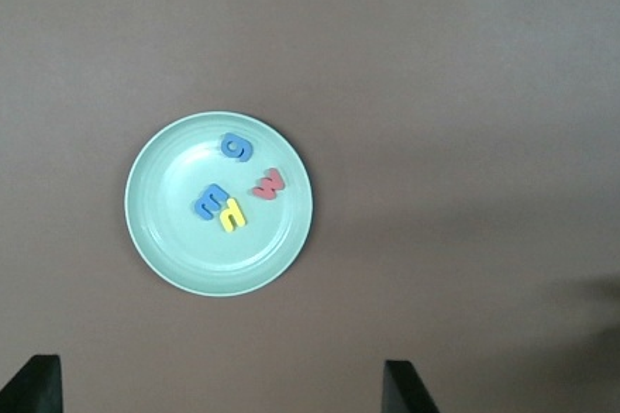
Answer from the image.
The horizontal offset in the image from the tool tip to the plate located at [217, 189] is 3.4 cm to the left.
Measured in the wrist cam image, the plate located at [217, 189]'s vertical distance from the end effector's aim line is 1.4 cm up.
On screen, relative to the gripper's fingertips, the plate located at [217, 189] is higher.
